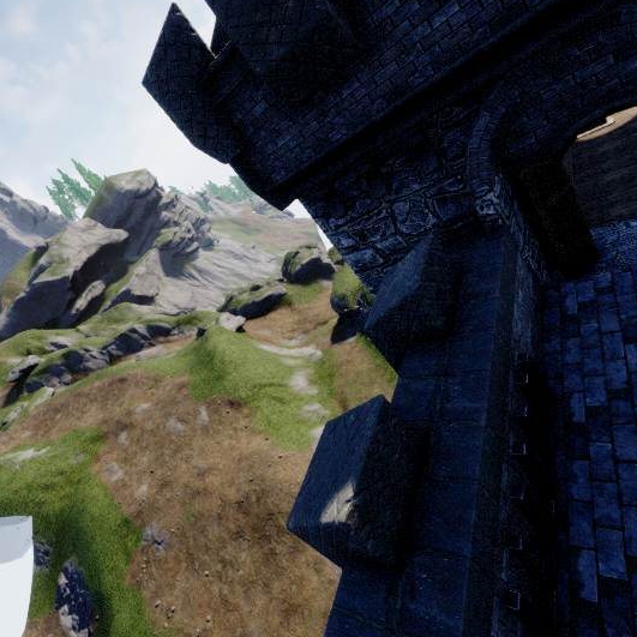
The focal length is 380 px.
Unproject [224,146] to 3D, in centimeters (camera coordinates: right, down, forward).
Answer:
(-169, -309, 681)

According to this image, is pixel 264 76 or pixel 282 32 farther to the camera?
pixel 264 76

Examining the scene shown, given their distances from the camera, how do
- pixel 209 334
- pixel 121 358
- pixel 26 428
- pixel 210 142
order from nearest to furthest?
pixel 210 142
pixel 209 334
pixel 26 428
pixel 121 358

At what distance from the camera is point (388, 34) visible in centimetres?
499

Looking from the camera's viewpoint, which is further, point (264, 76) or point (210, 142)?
point (210, 142)

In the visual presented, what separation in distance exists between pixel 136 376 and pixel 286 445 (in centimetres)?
2035

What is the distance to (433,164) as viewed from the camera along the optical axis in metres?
6.33

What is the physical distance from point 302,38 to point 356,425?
4891 millimetres

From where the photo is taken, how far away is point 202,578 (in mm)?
19908

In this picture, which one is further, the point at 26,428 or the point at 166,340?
the point at 166,340

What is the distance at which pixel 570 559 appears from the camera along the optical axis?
14.6 feet

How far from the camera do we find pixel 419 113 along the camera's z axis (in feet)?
18.5

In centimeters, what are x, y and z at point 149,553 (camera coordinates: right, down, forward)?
(-987, 1367, 2237)

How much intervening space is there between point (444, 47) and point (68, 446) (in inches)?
1505

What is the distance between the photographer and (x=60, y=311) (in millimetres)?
61840

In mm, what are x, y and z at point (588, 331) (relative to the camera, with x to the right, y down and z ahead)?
(4290, 205, 6240)

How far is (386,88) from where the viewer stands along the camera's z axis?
546 centimetres

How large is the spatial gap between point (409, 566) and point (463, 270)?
175 inches

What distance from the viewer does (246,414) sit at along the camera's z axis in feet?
90.2

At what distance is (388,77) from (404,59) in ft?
1.01

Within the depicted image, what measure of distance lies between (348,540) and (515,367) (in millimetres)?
3356

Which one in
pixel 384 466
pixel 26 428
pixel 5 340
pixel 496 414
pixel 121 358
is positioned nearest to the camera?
pixel 384 466

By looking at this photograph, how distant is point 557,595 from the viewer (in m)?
4.28
